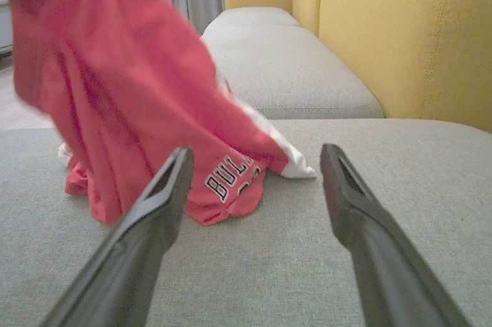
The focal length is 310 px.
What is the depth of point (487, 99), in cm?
57.1
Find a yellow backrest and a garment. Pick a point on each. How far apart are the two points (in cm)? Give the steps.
Yellow backrest: pixel (458, 9), depth ~ 52.0 cm
Garment: pixel (115, 67), depth ~ 22.4 cm
Offset in the image plane ~ 47.6 cm
Depth offset = 52.0 - 22.4 = 29.6 cm
Distance = sqrt(offset in the image plane**2 + depth offset**2) = sqrt(47.6**2 + 29.6**2) = 56.1 cm
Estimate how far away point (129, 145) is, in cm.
25.1
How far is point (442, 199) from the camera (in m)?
0.30
